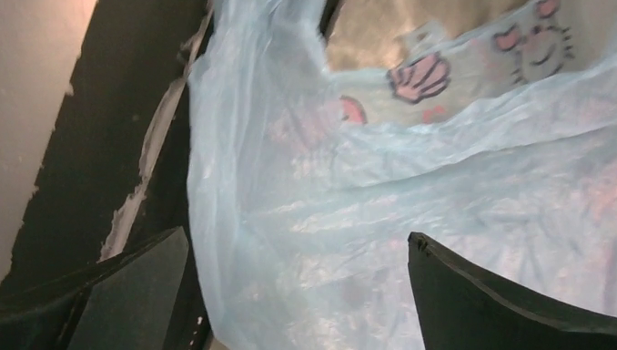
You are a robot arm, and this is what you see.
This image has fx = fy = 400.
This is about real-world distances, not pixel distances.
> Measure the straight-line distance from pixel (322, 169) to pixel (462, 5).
About 0.154 meters, straight-line.
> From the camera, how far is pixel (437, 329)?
Around 0.113 meters.
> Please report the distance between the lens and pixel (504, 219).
The depth is 0.302 meters.
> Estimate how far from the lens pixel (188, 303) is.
Pixel (188, 303) sits about 0.249 meters away.
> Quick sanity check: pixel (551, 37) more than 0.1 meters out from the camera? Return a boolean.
true
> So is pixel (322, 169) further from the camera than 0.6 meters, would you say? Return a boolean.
false
